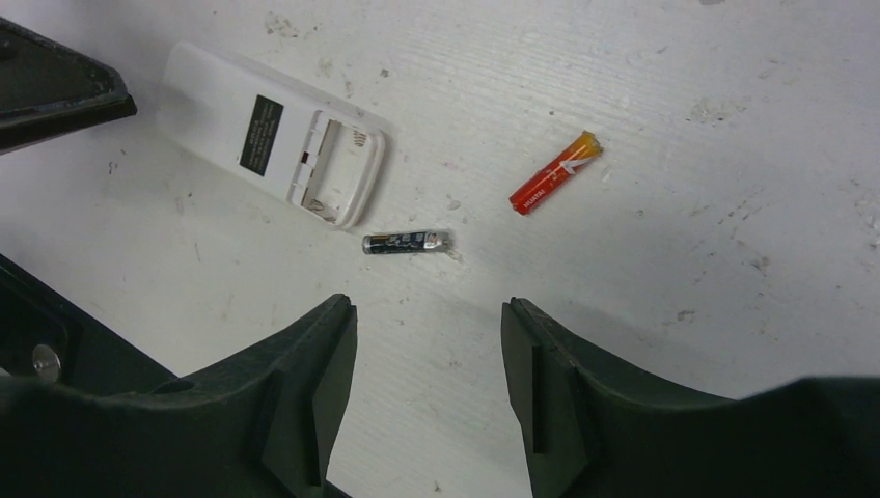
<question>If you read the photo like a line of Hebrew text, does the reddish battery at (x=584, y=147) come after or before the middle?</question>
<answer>before</answer>
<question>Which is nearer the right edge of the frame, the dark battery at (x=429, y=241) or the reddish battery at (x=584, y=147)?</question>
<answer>the reddish battery</answer>
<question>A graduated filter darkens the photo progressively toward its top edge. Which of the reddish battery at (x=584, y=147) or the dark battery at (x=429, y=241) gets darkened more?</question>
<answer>the reddish battery</answer>
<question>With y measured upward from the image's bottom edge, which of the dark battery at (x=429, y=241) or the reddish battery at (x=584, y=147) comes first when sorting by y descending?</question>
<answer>the reddish battery</answer>
